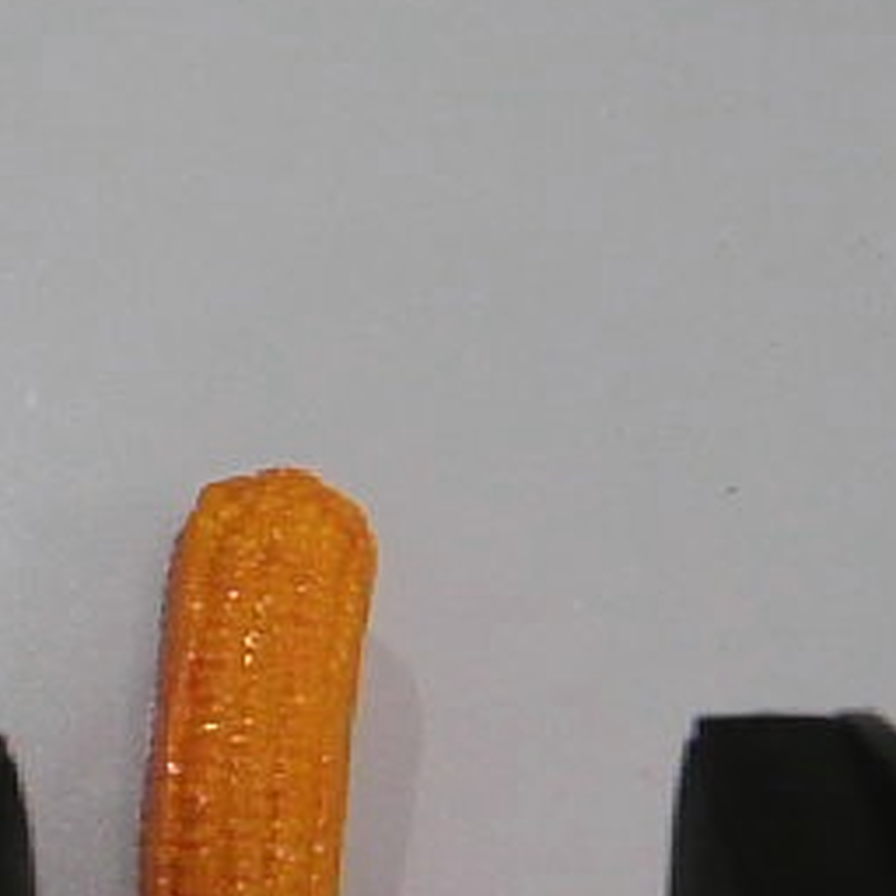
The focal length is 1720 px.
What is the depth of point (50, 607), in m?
0.41
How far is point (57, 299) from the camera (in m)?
0.48
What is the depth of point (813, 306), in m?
0.49
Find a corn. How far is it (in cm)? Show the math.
Position in the image: (271, 575)
Opposite edges: (149, 785), (343, 808)
Size in pixels = √((343 − 149)² + (808 − 785)²) = 195 px
True size ≈ 3.9 cm
Depth = focal length × true size ÷ size in pixels = 1720 × 3.9 ÷ 195 = 34.4 cm
